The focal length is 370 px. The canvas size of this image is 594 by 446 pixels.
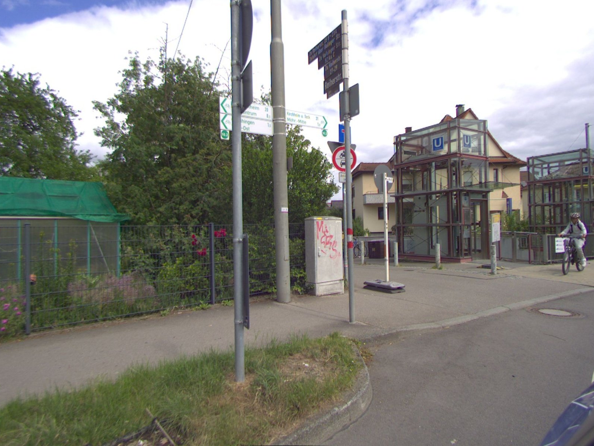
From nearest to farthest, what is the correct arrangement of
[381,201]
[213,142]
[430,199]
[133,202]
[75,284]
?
[75,284]
[133,202]
[213,142]
[430,199]
[381,201]

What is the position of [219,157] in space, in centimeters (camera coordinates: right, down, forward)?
(-201, -164, 952)

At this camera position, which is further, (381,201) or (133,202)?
(381,201)

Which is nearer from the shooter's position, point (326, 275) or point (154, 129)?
point (326, 275)

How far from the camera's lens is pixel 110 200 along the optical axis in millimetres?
8793

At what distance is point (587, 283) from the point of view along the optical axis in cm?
900

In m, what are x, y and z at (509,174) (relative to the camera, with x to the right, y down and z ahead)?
(19.90, -4.38, 35.03)

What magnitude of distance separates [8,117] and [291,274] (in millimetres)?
18528

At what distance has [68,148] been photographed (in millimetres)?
18394

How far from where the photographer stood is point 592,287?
8.44 meters

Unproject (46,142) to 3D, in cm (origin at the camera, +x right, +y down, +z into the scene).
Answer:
(-1235, -384, 1783)

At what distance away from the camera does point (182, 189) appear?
8757mm

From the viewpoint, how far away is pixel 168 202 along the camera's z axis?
8.55 meters

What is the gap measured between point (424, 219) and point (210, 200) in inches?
366

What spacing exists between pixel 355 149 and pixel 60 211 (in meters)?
6.46

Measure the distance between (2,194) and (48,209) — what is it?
36.6 inches

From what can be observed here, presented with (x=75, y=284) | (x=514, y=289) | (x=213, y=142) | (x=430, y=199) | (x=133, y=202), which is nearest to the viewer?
(x=75, y=284)

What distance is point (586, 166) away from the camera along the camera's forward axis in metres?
19.1

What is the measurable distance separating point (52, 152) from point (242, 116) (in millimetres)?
19339

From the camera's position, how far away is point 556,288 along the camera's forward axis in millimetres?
8200

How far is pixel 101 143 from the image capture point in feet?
31.1

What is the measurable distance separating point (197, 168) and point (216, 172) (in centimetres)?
127

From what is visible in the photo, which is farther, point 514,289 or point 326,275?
point 514,289
